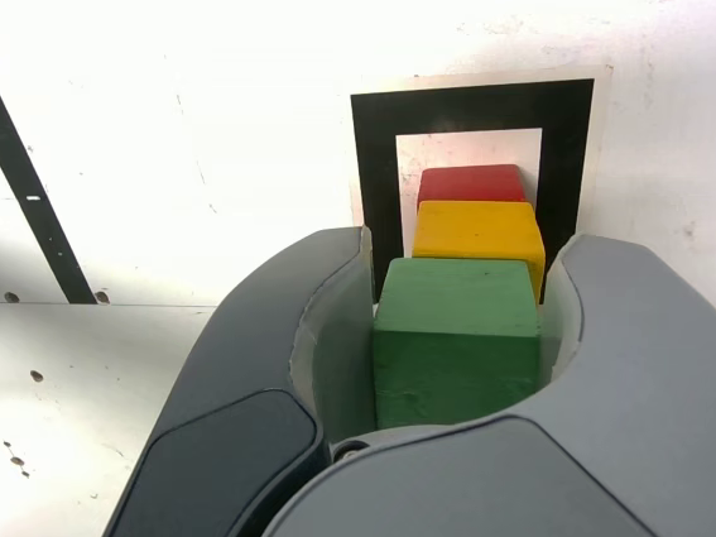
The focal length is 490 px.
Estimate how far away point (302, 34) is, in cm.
20.0
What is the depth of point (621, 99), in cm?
19.3
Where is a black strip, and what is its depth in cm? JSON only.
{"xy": [20, 177], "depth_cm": 25.7}
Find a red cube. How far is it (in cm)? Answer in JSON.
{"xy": [471, 183], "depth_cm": 20.2}
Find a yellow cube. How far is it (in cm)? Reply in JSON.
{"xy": [477, 233], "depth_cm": 15.9}
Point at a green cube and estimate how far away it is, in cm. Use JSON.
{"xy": [456, 334], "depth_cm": 11.3}
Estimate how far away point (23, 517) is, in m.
0.452
